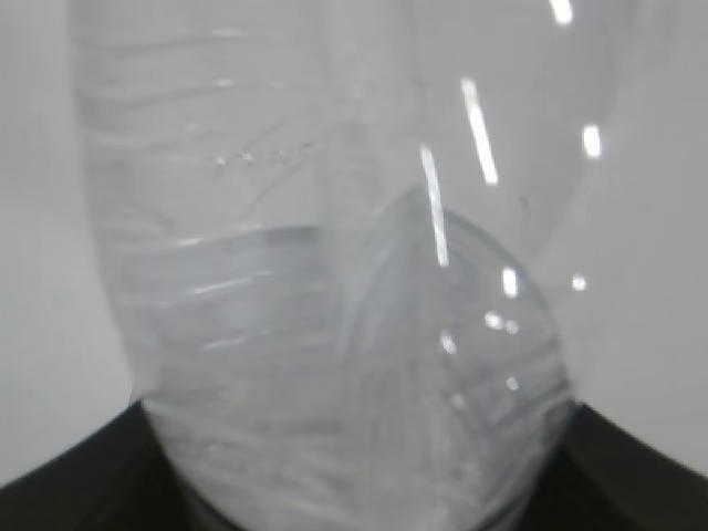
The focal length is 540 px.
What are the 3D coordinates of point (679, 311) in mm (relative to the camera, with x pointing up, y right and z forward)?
(-42, 203, 344)

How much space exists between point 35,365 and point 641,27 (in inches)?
17.60

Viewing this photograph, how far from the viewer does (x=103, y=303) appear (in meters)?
0.434

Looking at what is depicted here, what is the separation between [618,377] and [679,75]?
197 millimetres

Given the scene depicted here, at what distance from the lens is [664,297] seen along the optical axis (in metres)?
0.347

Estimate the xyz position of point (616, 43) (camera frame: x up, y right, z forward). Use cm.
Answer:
(12.8, 16.5, 34.7)

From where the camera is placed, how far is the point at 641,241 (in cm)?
34.8

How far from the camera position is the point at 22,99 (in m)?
0.356

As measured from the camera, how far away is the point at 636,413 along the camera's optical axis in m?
0.362

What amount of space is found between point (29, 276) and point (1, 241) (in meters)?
0.031

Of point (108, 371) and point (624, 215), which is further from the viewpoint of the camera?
point (108, 371)

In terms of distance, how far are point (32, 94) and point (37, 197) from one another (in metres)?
0.068

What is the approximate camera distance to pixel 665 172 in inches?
13.47

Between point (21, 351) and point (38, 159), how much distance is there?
0.127m

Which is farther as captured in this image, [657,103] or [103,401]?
[103,401]

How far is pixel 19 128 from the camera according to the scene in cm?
35.3

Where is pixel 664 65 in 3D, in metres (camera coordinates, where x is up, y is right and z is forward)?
(0.111, 0.190, 0.338)

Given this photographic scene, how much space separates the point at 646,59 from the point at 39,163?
15.74 inches

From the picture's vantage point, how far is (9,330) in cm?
34.6

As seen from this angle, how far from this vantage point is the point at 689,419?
347 mm
